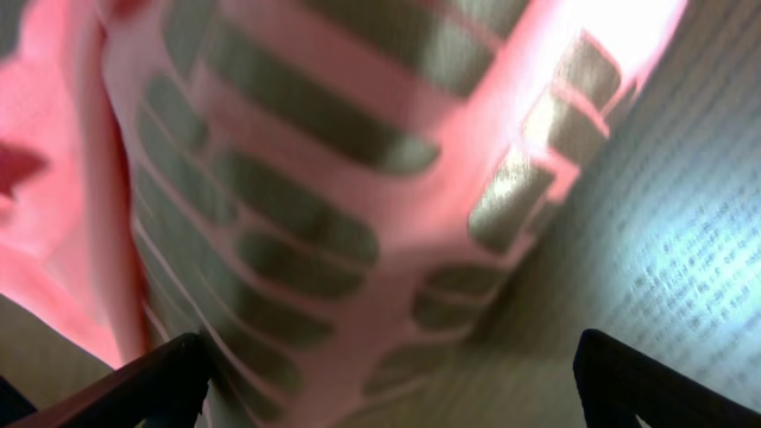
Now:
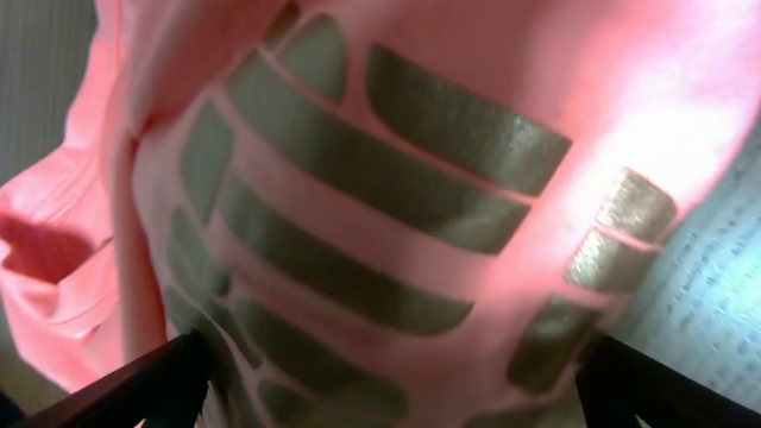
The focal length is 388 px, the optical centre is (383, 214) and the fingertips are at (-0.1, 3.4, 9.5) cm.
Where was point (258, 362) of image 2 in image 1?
[237, 211]
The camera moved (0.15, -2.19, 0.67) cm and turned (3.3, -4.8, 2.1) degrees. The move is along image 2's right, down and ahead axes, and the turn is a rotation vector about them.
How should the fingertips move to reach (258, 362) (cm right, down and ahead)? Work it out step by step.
Same point in image 1: (237, 211)
Lens distortion: small
Corrected for the turn = (237, 211) rotated by (-3.3, 4.8, -2.1) degrees = (273, 238)
Parallax in y = 238 - 362 = -124 px
Pixels from centre = 238 - 214 = 24 px
Depth = (focal length * move down - pixels from centre * move ahead) / parallax = (388 * (-2.19) - 24 * 0.67) / (-124) = (-849.72 - 16.08) / (-124) = -865.8 / (-124) = 7.0 cm
Right of the camera = (x - centre x) * depth / focal length = (258 - 383) * 7.0 / 388 = -2.3 cm
Down from the camera = (y - centre y) * depth / focal length = (362 - 214) * 7.0 / 388 = 2.7 cm
Offset = (right, down, depth) - fingertips = (-2.3, 2.7, 7.0) - (-0.1, 3.4, 9.5) = (-2.2, -0.7, -2.5) cm
Is that point where the fingertips would close? maybe
